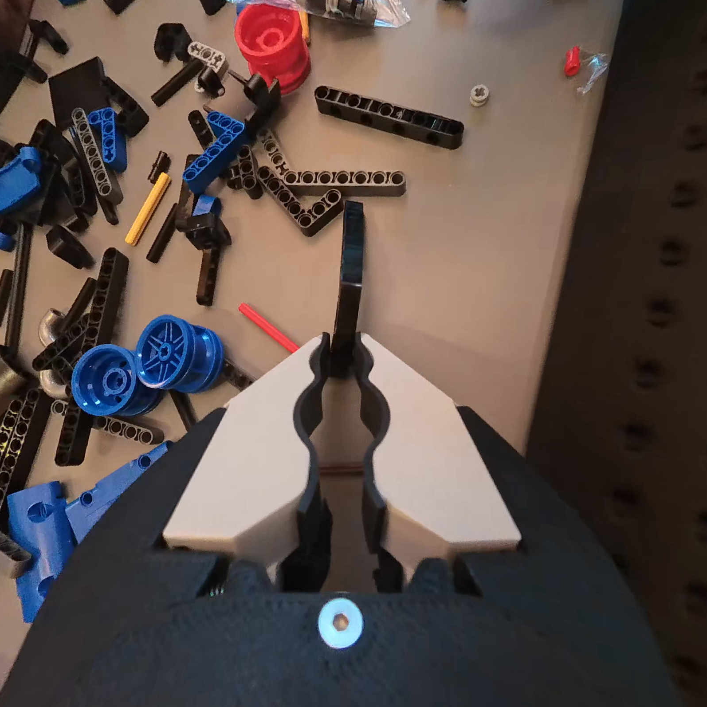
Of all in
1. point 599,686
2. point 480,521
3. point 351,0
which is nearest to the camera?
point 599,686

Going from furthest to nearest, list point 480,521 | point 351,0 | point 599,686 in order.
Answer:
point 351,0 → point 480,521 → point 599,686

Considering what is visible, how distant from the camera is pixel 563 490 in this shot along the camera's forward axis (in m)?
0.120

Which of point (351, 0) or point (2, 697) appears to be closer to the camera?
point (2, 697)

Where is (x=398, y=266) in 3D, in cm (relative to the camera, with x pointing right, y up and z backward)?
(2.0, 3.7, -16.1)

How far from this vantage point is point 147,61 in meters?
0.201

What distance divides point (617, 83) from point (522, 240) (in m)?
0.069

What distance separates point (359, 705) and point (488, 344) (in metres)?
0.130

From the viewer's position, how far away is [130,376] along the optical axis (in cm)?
15.5

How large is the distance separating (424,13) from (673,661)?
272 mm

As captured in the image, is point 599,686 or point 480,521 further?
point 480,521

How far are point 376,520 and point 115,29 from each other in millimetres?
288

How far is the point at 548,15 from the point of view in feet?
0.565

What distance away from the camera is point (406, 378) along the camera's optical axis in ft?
0.347

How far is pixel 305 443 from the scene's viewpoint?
82 mm

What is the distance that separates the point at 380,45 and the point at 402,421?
0.188m

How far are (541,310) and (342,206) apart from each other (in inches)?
3.81

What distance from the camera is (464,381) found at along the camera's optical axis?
14.8cm

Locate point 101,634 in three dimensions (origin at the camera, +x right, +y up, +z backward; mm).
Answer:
(-36, -41, -48)

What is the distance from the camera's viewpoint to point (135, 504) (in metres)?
0.067

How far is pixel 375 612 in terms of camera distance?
48 mm

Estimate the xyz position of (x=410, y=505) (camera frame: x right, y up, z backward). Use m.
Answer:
(0.011, -0.030, -0.068)
